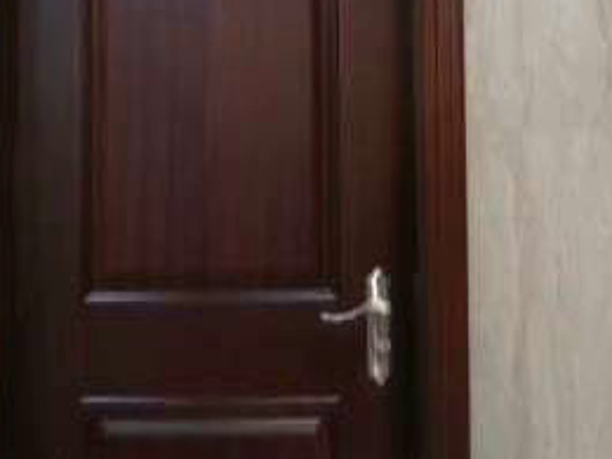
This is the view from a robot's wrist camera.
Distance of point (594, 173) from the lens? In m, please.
1.31 metres
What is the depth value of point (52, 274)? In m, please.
1.31 metres
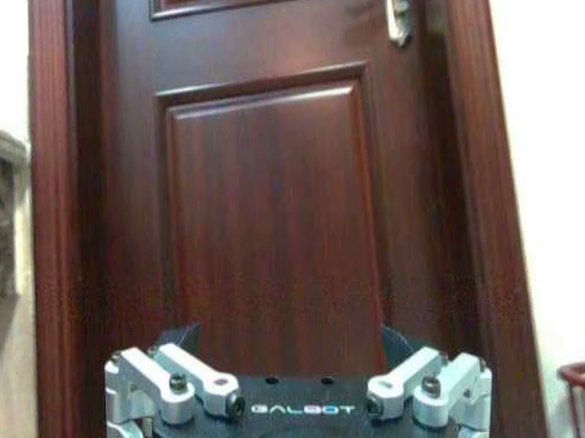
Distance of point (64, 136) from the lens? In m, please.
0.65 metres
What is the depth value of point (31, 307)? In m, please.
0.64 metres
